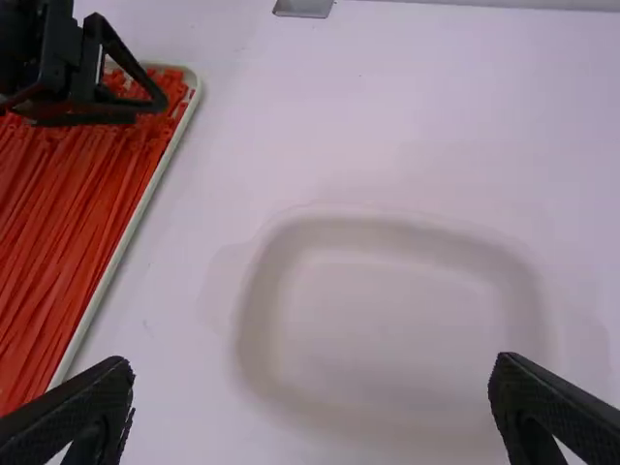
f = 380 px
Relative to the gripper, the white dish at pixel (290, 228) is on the left.
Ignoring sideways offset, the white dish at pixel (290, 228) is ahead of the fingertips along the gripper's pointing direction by 17.4 centimetres.
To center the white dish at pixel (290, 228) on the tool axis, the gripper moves 1.6 centimetres to the left and 3.9 centimetres down.
